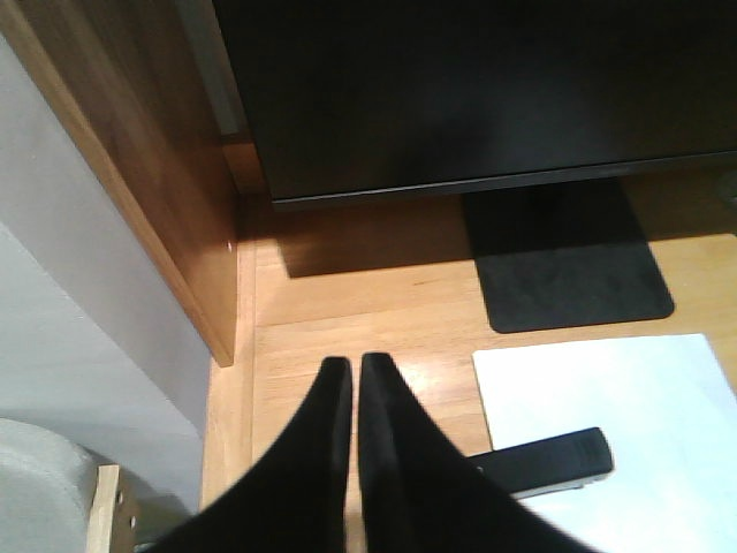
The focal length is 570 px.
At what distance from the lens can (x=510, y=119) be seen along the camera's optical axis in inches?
15.72

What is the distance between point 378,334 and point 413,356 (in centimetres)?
4.2

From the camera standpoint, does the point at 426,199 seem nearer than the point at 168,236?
No

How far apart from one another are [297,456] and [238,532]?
0.74 inches

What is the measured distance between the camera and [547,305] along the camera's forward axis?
0.553 metres

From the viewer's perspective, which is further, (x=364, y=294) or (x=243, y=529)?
(x=364, y=294)

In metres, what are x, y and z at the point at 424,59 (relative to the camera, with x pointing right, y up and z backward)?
(0.044, 0.121, -0.357)

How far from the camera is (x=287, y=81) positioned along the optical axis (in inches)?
14.28

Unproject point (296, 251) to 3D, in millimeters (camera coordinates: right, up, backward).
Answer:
(-63, 2, -628)

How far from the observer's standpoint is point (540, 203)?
2.020ft

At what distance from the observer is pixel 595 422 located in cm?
48.6

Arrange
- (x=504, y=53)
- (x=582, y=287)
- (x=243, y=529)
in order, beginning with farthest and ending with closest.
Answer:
1. (x=582, y=287)
2. (x=504, y=53)
3. (x=243, y=529)

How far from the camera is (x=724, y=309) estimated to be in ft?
1.781

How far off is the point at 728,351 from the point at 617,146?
240 millimetres

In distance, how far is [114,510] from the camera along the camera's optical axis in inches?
22.36

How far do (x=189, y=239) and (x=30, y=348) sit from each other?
164 millimetres

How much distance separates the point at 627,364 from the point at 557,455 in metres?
0.153

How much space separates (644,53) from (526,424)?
0.304m

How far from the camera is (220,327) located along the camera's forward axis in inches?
20.31

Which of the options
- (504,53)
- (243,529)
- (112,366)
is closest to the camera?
(243,529)

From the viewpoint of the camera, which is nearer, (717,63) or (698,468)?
(717,63)

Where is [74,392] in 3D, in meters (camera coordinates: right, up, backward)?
(-0.267, -0.133, -0.548)

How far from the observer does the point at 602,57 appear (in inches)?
14.38
